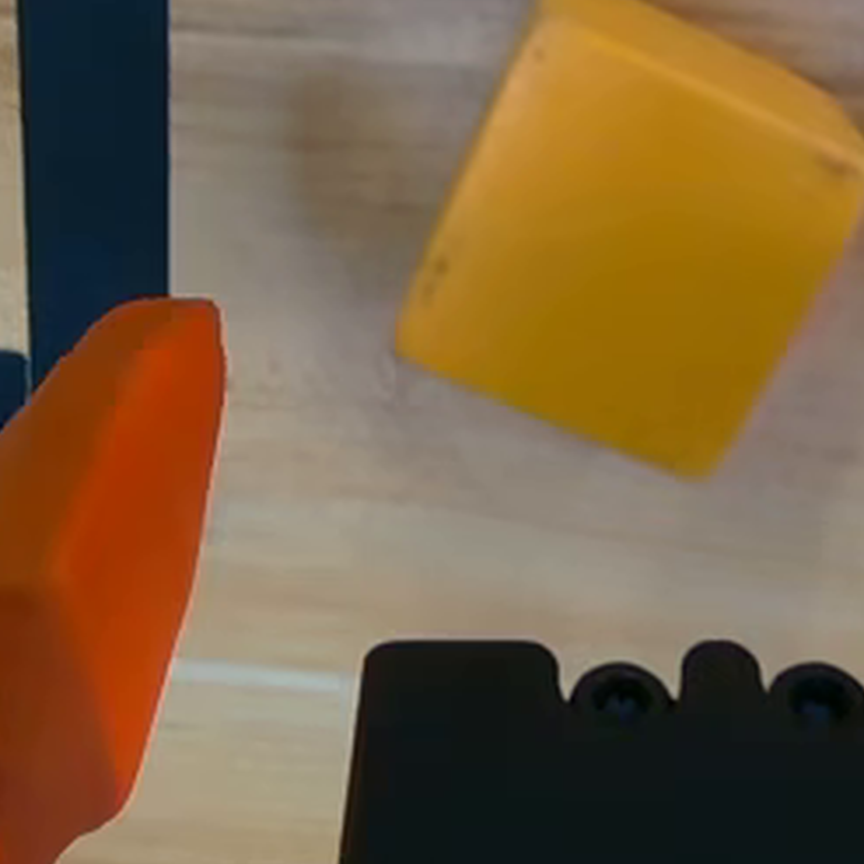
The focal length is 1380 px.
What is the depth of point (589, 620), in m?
0.200
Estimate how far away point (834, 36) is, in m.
0.172
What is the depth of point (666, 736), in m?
0.078
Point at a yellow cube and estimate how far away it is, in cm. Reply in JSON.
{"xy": [659, 194], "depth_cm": 13.9}
